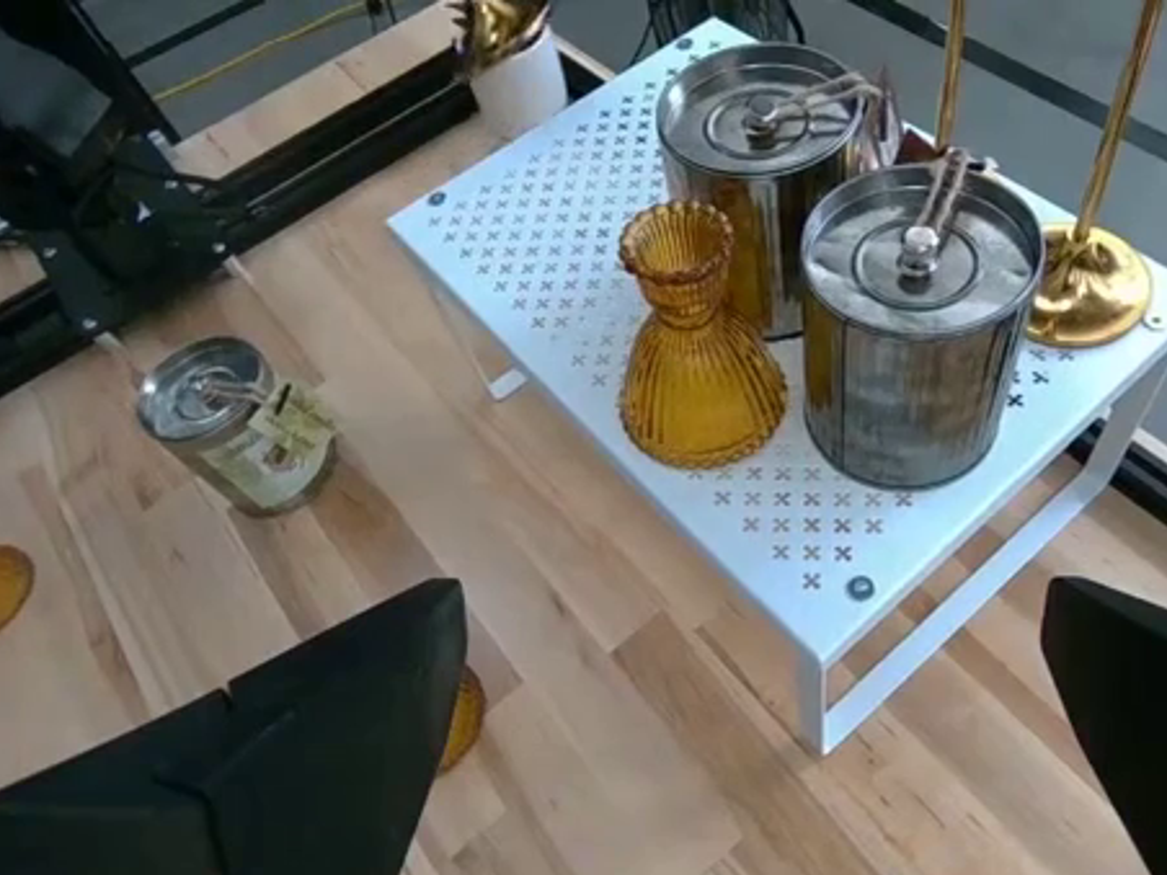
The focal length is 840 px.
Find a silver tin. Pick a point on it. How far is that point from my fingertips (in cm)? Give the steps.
Where the fingertips would meet: at (770, 610), depth ~ 10.9 cm
Silver tin: at (910, 339), depth ~ 24.9 cm
Forward = object depth - fingertip depth = 24.9 - 10.9 = 14.0 cm
Right of the fingertips ~ 5.5 cm
Down from the fingertips ~ -5.6 cm
Straight-line distance = sqrt(forward**2 + right**2 + down**2) = sqrt(14.0**2 + 5.5**2 + (-5.6)**2) = 16.1 cm
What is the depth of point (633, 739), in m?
0.43
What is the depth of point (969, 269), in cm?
26.0
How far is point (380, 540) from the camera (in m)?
0.52
